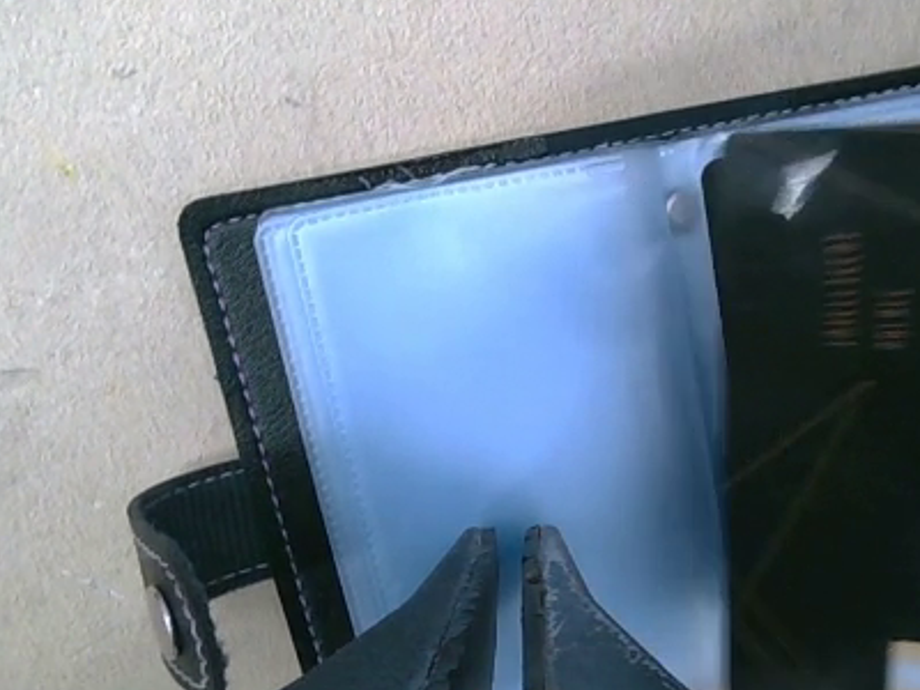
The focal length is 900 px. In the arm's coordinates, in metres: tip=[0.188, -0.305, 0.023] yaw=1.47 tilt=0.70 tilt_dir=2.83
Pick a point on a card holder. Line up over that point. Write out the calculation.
Card holder: pixel (267, 493)
Going straight down, the gripper lands at: (502, 530)
Error right in the image ≈ -0.039 m
Error up in the image ≈ 0.010 m
Image right, in the arm's axes = (cos(yaw), sin(yaw)) = (cos(1.47), sin(1.47)) = (0.101, 0.995)
Image up, in the arm's axes = (-sin(yaw), cos(yaw)) = (-0.995, 0.101)
Move = error right * image right + error up * image up = -0.039 * (0.101, 0.995) + 0.010 * (-0.995, 0.101) = (-0.014, -0.038) m
Goal = tip + move = (0.188, -0.305) + (-0.014, -0.038) = (0.174, -0.343) m
Length of the move = sqrt((-0.014)^2 + (-0.038)^2) = 0.040 m
Lined up before moving (within 0.02 m)? 0.040 >= 0.02, so no
